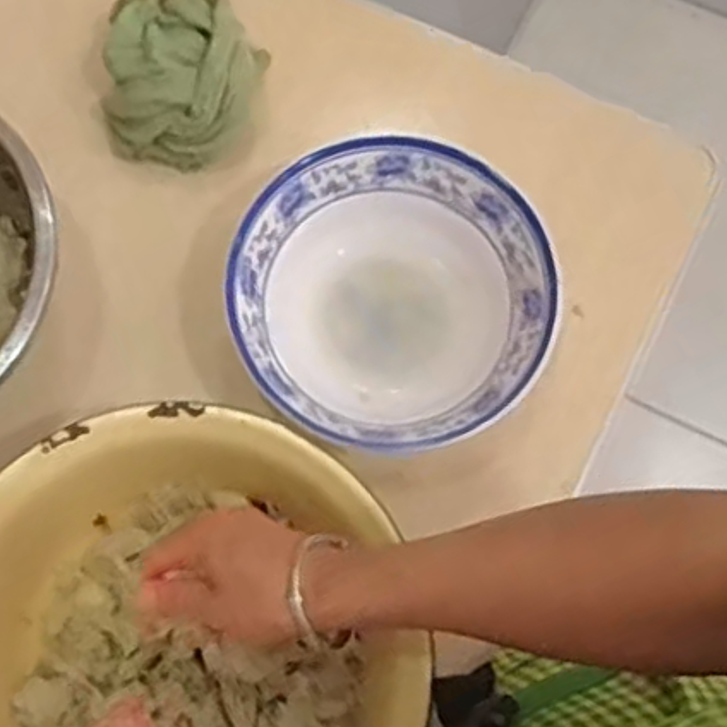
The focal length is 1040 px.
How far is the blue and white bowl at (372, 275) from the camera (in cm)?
65.9
